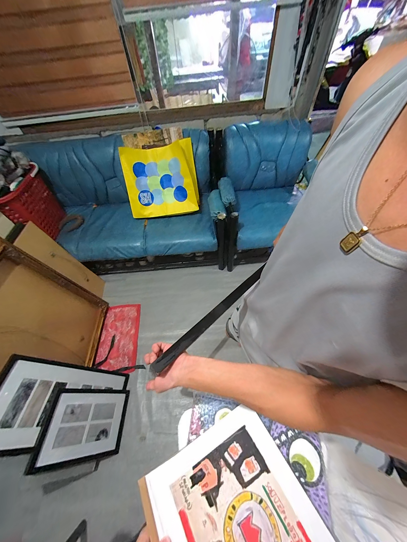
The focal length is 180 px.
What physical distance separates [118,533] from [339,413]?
4.126 feet

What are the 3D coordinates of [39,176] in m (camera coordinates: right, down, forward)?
(-1.130, -0.652, 1.266)

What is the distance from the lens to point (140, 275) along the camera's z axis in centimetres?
165.1

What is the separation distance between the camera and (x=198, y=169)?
55.39 inches

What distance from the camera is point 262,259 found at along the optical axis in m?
1.557

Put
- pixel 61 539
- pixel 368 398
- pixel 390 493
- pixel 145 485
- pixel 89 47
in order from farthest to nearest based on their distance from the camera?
pixel 89 47, pixel 61 539, pixel 145 485, pixel 390 493, pixel 368 398

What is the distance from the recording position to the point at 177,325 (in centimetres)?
135.6

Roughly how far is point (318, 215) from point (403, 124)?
87 mm

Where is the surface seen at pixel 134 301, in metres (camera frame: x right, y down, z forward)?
(-0.564, 0.251, 1.511)

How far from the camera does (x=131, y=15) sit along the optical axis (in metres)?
1.002

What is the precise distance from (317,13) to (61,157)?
6.084 feet

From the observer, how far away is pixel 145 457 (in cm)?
94.7

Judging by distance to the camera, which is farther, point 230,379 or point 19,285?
point 19,285

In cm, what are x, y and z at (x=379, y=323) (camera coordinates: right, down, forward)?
(14.1, 4.2, 14.7)

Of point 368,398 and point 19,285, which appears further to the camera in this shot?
point 19,285

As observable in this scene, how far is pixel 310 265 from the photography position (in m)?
0.220

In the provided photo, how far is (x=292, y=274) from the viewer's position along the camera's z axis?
26.4 centimetres

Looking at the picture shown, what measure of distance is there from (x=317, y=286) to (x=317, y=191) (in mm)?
112

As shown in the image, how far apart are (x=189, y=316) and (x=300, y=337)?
3.874ft

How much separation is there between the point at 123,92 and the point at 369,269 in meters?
1.868

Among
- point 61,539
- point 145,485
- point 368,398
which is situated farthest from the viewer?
point 61,539

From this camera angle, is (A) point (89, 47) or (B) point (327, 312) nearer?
(B) point (327, 312)

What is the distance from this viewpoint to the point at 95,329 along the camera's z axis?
1325 millimetres
